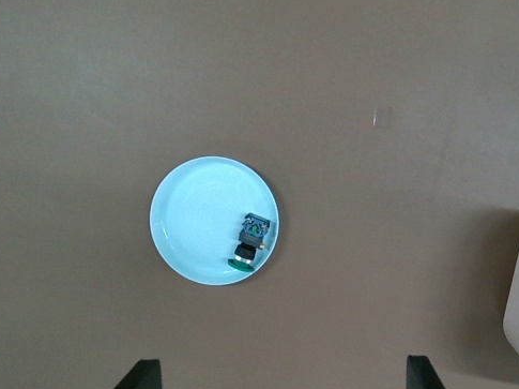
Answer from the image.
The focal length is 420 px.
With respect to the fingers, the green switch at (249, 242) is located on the left.
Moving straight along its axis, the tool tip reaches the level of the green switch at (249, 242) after 0.415 meters.
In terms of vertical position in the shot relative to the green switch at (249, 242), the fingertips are further down.
